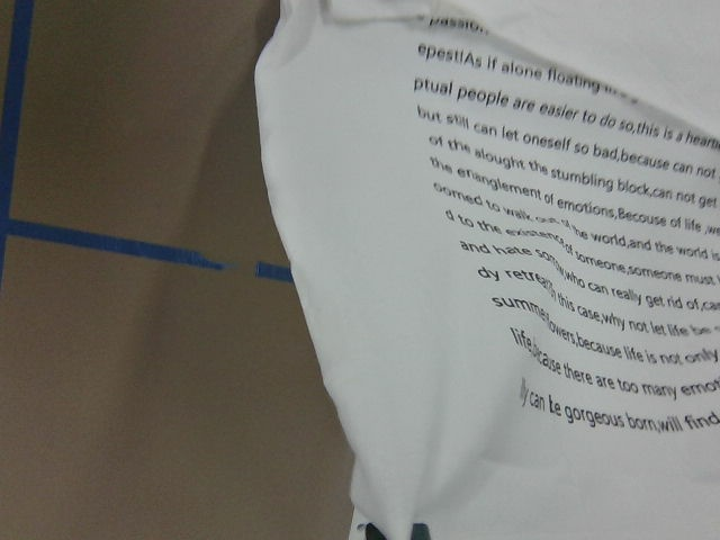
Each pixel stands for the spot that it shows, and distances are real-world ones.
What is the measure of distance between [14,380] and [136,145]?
16.8 cm

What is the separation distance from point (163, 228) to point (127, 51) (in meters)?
0.111

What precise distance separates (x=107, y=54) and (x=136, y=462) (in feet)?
0.864

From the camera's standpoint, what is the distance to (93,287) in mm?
332

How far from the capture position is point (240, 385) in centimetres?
35.9

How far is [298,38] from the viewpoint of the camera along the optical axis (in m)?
0.294

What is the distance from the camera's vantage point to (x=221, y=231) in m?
0.348

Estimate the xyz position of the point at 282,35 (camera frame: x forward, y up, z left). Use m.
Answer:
(0.292, 0.133, 0.043)

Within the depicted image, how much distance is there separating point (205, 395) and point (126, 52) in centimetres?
22.5

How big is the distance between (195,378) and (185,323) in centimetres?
3.9

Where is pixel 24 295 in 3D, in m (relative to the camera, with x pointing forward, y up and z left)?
(0.324, -0.014, 0.209)

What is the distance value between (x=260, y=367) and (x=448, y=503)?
0.182m

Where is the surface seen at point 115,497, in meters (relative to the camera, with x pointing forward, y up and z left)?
(0.348, -0.150, 0.164)

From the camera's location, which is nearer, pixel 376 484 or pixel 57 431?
pixel 376 484

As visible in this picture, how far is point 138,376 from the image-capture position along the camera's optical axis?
34.5 cm

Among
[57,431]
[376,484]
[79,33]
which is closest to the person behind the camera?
[376,484]

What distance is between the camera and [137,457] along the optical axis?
0.350 m

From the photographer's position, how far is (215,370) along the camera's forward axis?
354 millimetres

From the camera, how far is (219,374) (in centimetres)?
35.5

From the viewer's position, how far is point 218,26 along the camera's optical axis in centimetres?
33.1

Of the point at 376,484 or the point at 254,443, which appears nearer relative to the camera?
the point at 376,484

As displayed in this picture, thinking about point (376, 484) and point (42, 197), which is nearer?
point (376, 484)

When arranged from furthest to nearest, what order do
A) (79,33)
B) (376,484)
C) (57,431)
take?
1. (57,431)
2. (79,33)
3. (376,484)
